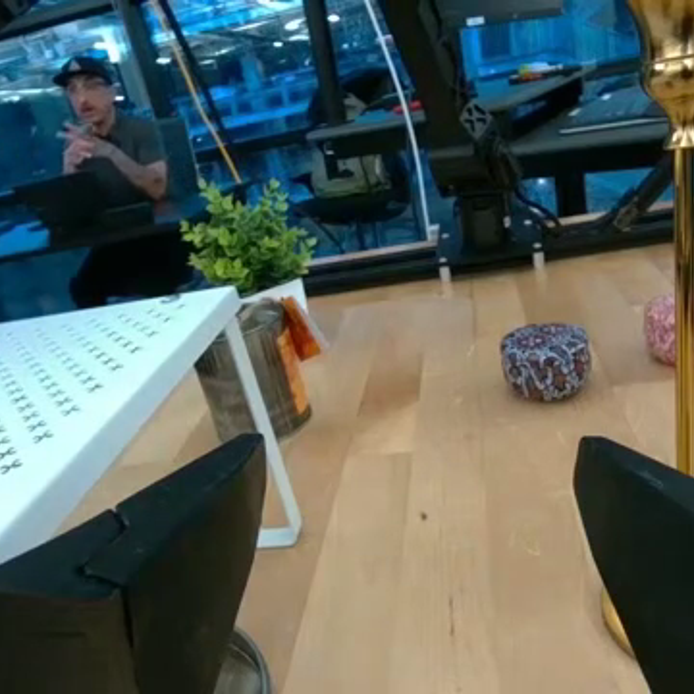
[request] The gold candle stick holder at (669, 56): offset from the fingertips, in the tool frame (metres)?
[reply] Right by 0.085 metres; up by 0.076 metres; forward by 0.116 metres.
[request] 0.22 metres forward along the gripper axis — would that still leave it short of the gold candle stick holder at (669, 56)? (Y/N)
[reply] N.
